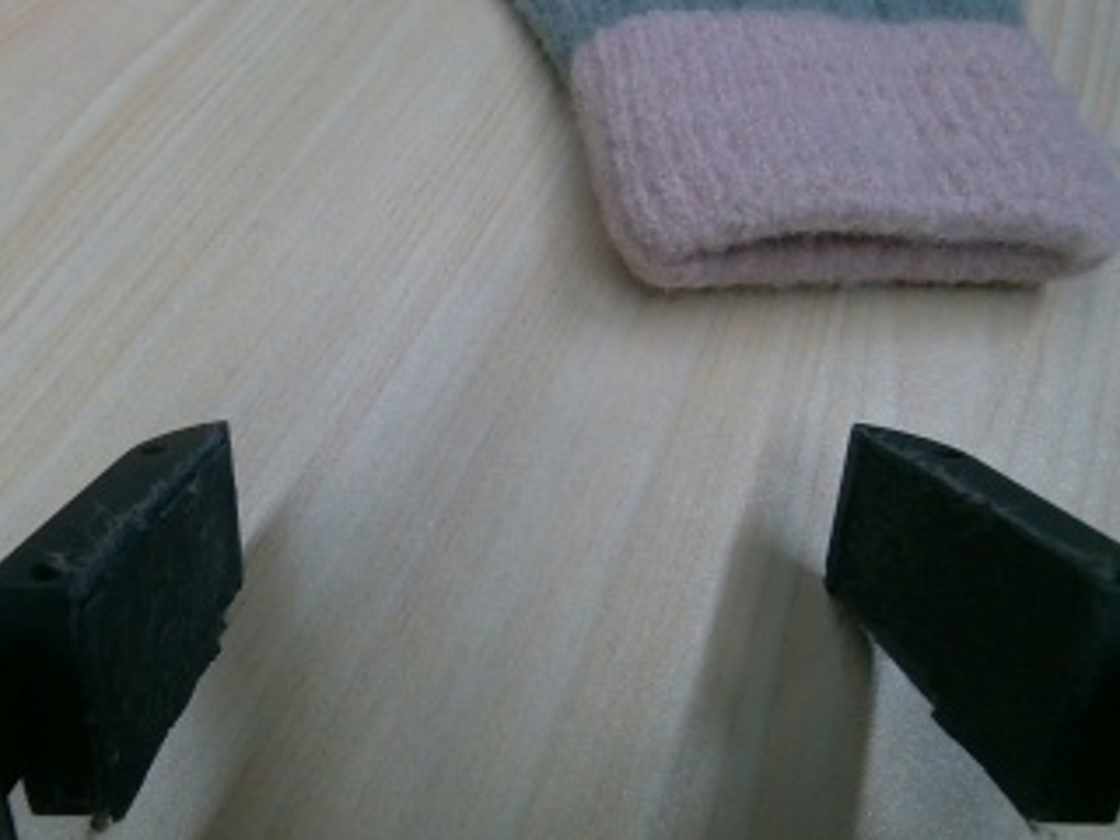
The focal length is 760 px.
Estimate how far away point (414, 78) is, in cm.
15.2
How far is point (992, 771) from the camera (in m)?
0.070
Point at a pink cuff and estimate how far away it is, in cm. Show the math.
Position in the image: (848, 166)
Edge pixels: (582, 145), (1104, 145)
Apparent size = 1104 - 582 = 522 px
Actual size ~ 8.7 cm
Depth = focal length * actual size / apparent size = 760 * 8.7 / 522 = 12.7 cm
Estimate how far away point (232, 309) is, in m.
0.126
